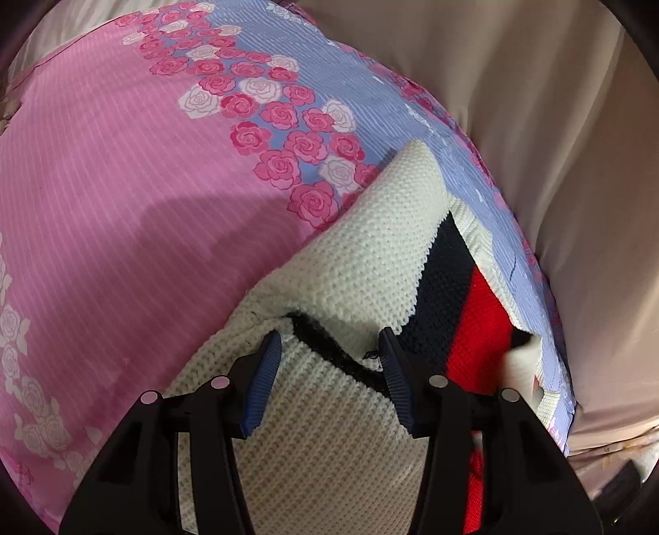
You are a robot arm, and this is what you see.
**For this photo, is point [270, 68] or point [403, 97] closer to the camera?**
point [270, 68]

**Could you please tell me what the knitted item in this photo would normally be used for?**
It looks like a garment, which is normally worn to keep the body warm.

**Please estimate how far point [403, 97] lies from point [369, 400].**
38.4 cm

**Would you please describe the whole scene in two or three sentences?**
A black two-fingered gripper is positioned over a cream knitted garment with black and red sections. The garment lies on a pink and blue striped fabric decorated with rows of roses. Smooth beige fabric can be seen along the right side and at the upper left.

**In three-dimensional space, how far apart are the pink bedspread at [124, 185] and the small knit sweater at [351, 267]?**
14.6 cm

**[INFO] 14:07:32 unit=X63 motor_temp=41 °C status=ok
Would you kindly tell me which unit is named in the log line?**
The log line names unit X63.

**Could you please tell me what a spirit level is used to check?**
A spirit level is used to check whether a surface is perfectly horizontal or vertical.

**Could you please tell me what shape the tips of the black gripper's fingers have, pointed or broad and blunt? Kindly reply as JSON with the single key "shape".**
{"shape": "broad and blunt"}

